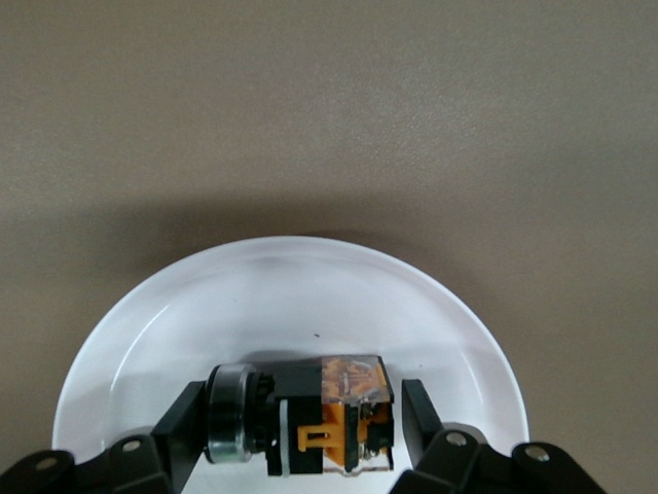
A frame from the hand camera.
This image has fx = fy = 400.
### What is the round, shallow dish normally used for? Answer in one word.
Eating

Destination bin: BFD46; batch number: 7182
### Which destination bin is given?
Bin BFD46

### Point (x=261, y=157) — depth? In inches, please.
6.1 in.

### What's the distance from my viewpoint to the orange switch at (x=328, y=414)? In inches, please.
5.3 in.

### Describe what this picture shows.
Two black gripper fingers are on either side of a black and orange device with a silver ring and a clear cover, with a white plate beneath it on a plain brownish surface.

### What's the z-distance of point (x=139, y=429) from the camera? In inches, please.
6.5 in.

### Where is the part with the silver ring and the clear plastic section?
It is over the white plate, between the two gripper fingers.

